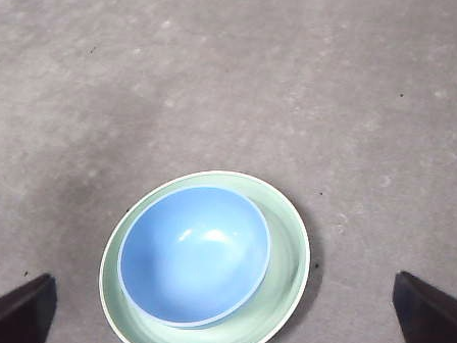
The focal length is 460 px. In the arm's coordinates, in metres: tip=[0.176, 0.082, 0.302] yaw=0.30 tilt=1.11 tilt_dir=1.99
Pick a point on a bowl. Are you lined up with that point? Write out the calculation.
Bowl: at (194, 255)
Spot straight below the gripper: below the image
Gap right in the image ≈ -0.096 m
Gap up in the image ≈ 0.184 m
Image right, in the arm's axes = (cos(yaw), sin(yaw)) = (cos(0.30), sin(0.30)) = (0.955, 0.296)
Image up, in the arm's axes = (-sin(yaw), cos(yaw)) = (-0.296, 0.955)
Move = gap right * image right + gap up * image up = -0.096 * (0.955, 0.296) + 0.184 * (-0.296, 0.955) = (-0.146, 0.147) m
Target = tip + move = (0.176, 0.082) + (-0.146, 0.147) = (0.030, 0.229) m
Distance to move = sqrt((-0.146)^2 + 0.147^2) = 0.207 m
Lined up (within 0.02 m)? 0.207 >= 0.02, so no
